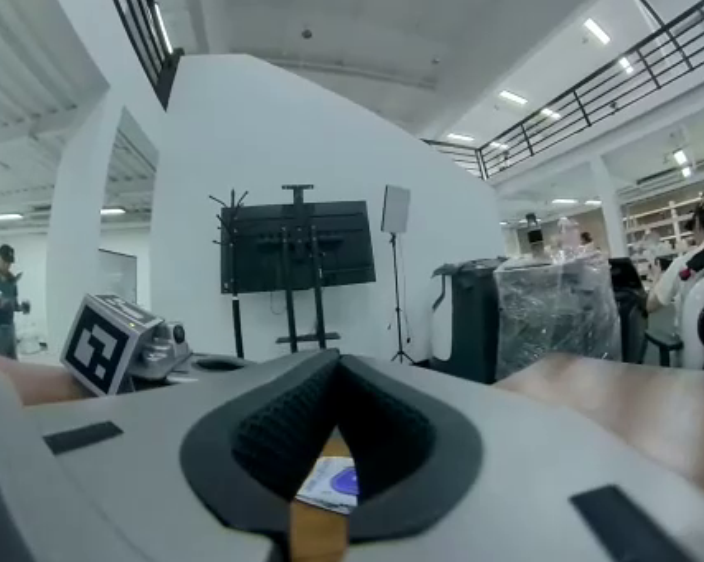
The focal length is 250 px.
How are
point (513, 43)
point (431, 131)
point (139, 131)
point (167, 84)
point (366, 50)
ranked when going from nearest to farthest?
point (139, 131) < point (167, 84) < point (513, 43) < point (366, 50) < point (431, 131)

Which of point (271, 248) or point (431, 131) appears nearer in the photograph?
point (271, 248)

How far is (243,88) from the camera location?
1.95 m

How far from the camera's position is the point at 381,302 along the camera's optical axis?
7.643ft

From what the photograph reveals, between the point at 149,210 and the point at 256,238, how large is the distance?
11.000ft

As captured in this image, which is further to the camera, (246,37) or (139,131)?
(246,37)

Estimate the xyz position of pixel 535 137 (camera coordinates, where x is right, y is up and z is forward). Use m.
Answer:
(3.734, 2.689, 3.815)

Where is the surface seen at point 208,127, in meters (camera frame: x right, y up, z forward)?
(-1.379, 1.410, 1.865)

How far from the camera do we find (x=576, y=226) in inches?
44.25

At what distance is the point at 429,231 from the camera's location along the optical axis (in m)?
2.54

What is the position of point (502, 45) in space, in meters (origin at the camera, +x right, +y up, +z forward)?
(3.264, 4.715, 3.309)

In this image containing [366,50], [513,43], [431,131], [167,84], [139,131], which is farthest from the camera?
[431,131]

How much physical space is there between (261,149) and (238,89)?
2.600ft

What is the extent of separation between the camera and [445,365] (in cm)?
207.6

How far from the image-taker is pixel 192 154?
183.0 cm

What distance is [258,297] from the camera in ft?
6.39

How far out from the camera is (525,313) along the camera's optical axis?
3.869 feet

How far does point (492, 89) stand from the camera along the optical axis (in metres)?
4.24

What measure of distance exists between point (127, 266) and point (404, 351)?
2.97 meters

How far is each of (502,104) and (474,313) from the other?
7.08 meters

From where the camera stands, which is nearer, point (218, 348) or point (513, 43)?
point (218, 348)

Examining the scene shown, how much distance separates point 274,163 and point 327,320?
1.49m

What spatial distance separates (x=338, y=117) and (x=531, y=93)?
6.45 m
